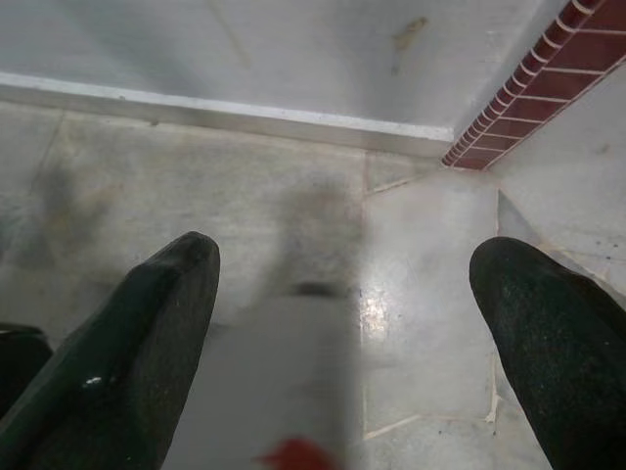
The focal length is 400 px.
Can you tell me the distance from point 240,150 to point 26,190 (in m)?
0.41

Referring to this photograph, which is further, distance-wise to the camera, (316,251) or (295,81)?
(316,251)

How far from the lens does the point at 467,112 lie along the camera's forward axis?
19.32 inches

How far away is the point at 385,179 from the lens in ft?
2.14

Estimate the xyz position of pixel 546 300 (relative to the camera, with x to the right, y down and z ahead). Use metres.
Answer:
(0.043, 0.012, 0.071)

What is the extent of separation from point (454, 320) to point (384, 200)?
0.22m

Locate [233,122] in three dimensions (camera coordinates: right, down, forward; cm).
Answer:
(-13.0, -17.9, 64.3)

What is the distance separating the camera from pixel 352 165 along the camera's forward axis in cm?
65.9

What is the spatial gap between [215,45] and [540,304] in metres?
0.46

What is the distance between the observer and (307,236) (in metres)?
0.65

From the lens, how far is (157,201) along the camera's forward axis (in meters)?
0.69

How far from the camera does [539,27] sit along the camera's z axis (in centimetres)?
31.1

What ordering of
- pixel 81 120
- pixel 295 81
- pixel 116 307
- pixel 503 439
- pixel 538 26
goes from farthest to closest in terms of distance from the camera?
pixel 81 120, pixel 503 439, pixel 295 81, pixel 538 26, pixel 116 307

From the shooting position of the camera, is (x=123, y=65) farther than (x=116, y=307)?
Yes

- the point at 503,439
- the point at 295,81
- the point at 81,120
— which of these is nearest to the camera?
the point at 295,81

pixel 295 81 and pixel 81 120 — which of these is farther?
pixel 81 120

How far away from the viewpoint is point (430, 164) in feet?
2.12

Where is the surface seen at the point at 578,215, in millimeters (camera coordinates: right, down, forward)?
(423, -26, 620)

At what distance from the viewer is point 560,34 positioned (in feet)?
0.96

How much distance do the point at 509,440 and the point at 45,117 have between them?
0.97 m

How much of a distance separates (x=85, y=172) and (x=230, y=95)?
1.098 feet

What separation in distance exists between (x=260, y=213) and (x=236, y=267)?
9.9cm

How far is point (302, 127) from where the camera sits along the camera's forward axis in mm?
614
